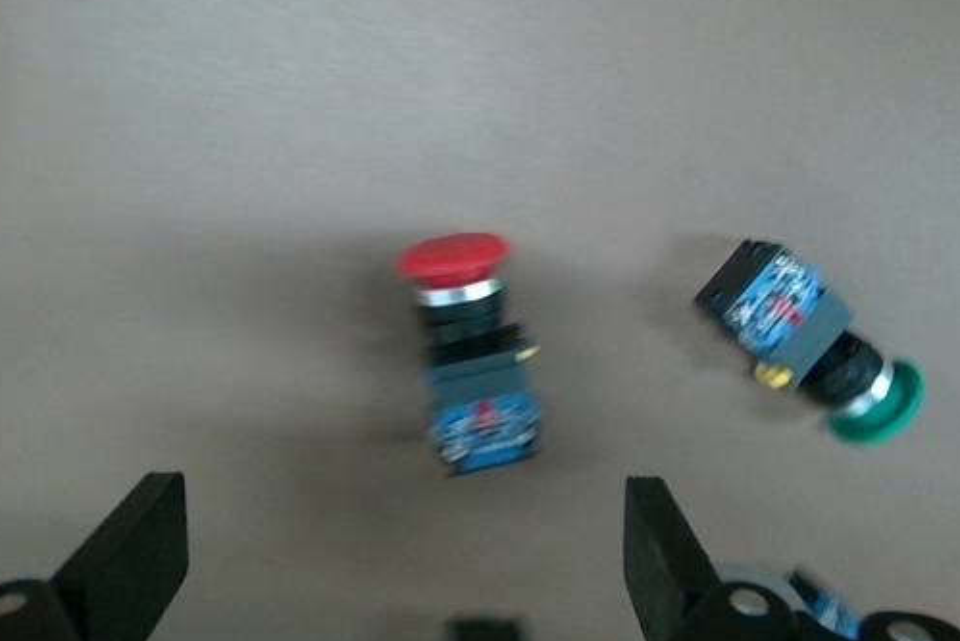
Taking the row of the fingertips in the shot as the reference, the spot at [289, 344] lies above it.
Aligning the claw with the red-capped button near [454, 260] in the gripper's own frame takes 1.0 cm to the right and 3.8 cm up.
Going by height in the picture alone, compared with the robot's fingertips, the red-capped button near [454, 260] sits higher.
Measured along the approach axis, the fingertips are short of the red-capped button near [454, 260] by 9.0 cm.
